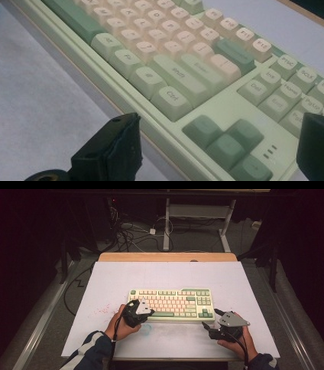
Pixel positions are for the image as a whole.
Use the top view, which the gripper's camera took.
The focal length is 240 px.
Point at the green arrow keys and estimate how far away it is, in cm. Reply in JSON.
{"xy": [227, 149], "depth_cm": 13.6}
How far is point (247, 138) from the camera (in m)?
0.146
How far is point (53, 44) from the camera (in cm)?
19.5
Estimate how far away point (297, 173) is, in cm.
17.4
